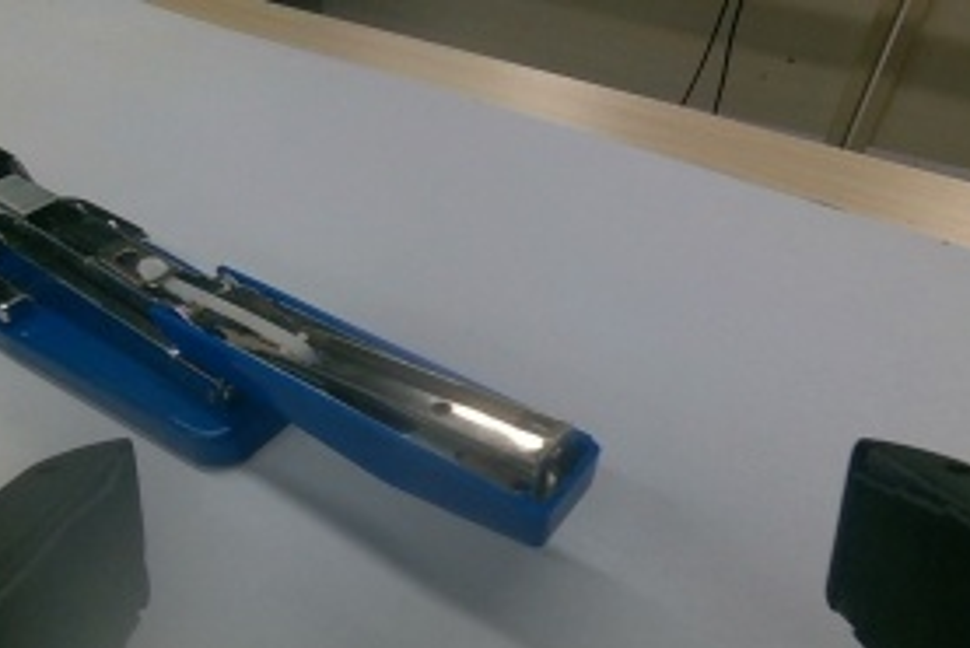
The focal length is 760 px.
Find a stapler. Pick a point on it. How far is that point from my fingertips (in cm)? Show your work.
Where the fingertips would meet: pixel (475, 463), depth: about 11.2 cm
Stapler: pixel (253, 359), depth: about 17.6 cm
Forward = object depth - fingertip depth = 17.6 - 11.2 = 6.4 cm
Right of the fingertips: about -4.6 cm
Down from the fingertips: about -2.0 cm
Distance = sqrt(forward^2 + right^2 + down^2) = sqrt(6.4^2 + (-4.6)^2 + (-2.0)^2) = 8.1 cm
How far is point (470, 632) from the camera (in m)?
0.16
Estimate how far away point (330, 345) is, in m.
0.18
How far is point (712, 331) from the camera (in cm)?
23.1
